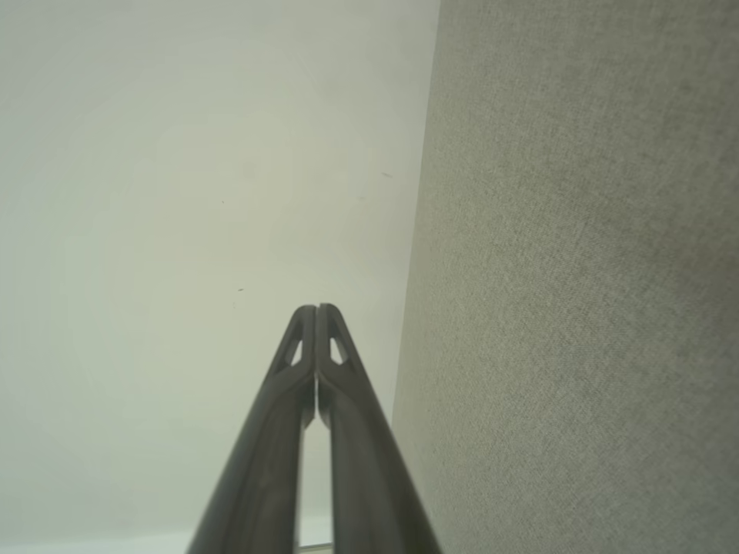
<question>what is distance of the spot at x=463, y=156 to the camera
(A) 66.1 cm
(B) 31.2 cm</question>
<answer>B</answer>
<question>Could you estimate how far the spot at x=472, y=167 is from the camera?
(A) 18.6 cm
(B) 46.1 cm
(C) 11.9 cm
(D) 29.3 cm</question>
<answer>D</answer>
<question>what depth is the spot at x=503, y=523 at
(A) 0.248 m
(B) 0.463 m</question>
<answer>A</answer>
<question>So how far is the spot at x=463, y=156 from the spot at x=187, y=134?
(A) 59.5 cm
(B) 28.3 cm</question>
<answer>B</answer>
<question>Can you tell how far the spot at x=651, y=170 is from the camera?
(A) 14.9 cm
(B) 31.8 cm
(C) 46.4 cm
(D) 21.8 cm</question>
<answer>A</answer>
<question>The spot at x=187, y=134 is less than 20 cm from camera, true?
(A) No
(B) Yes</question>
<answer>A</answer>
